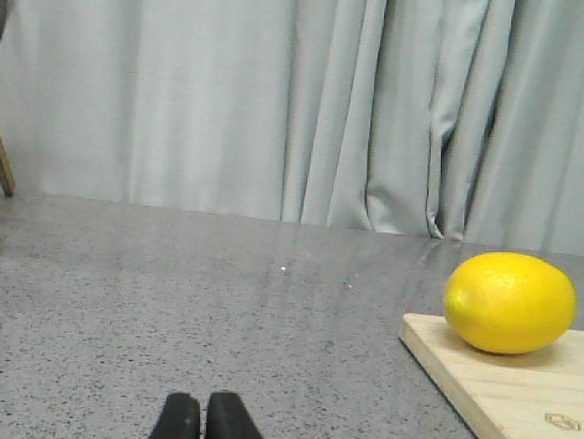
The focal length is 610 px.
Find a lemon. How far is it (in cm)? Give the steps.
Position in the image: (509, 303)
Edge pixels: (509, 252), (509, 353)
Span in pixels = 353 - 252 = 101 px
Real span ≈ 6.3 cm
Depth = focal length × real span / span in pixels = 610 × 6.3 / 101 = 38.0 cm
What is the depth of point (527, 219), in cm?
79.6
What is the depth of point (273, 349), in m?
0.411
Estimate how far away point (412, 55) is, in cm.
70.0
